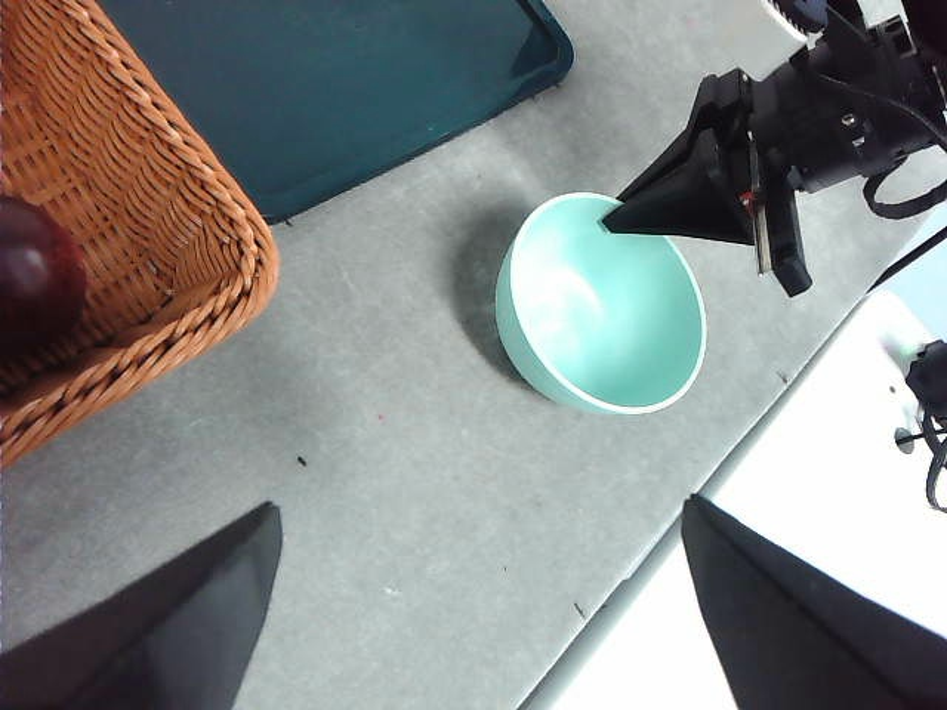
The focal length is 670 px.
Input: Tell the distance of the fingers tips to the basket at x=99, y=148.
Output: Approximately 26.4 centimetres
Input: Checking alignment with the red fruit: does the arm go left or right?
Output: Left
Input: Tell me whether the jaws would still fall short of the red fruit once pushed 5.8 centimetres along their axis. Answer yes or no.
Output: Yes
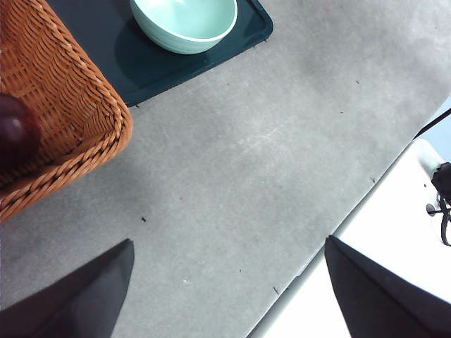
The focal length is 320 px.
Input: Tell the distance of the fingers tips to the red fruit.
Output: Approximately 21.0 centimetres
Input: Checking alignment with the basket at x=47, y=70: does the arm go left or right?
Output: Left
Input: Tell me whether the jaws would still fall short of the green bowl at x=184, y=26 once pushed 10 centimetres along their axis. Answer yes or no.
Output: Yes
